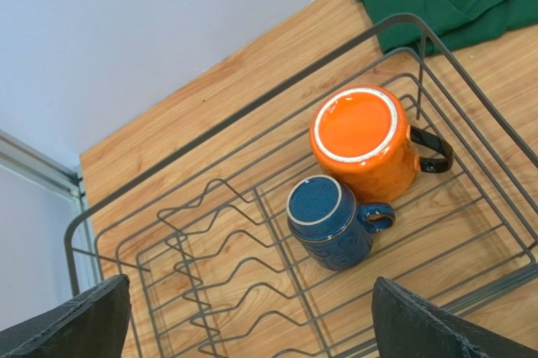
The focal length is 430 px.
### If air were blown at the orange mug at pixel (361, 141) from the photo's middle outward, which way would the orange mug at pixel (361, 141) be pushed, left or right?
right

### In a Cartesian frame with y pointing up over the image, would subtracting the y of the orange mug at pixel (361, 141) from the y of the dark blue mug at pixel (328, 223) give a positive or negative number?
negative

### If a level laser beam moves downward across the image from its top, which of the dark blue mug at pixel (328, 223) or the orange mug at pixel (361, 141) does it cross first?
the orange mug

